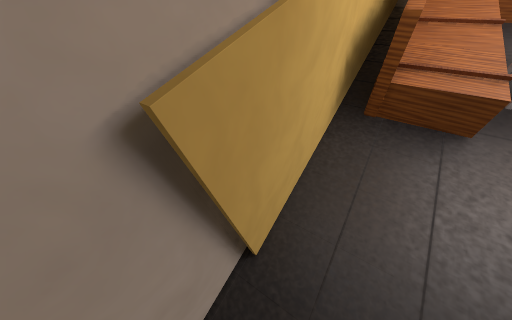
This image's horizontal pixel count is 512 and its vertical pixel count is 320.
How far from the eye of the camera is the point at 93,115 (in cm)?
42.0

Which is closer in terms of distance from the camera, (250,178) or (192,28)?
(192,28)

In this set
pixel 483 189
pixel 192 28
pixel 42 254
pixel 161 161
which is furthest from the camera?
pixel 483 189

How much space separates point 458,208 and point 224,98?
2162mm

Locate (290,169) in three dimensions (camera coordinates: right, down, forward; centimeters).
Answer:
(28.6, 7.9, 158.5)

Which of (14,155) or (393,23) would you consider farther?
(393,23)

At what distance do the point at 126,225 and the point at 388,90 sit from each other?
2.561 metres

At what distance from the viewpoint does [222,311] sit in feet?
4.696

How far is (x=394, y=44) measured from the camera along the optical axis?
175.1 cm

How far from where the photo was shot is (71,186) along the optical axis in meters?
0.432

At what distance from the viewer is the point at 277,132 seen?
106.2cm

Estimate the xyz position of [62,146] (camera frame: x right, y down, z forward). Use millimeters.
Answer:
(-400, -28, 395)

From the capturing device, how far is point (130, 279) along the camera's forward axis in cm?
67.8

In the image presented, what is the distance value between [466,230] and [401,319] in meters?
0.895

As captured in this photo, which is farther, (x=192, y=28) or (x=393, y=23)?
(x=393, y=23)

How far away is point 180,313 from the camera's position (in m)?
1.083

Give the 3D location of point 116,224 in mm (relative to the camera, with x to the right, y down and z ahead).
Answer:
(-408, 188, 558)

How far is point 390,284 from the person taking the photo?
1.381 meters

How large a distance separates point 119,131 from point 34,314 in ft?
1.587

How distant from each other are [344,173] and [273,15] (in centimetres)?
168.8

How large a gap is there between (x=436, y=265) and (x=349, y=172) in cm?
93.2

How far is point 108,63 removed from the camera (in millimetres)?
411

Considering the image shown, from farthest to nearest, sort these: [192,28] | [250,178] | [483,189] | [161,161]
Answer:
1. [483,189]
2. [250,178]
3. [161,161]
4. [192,28]
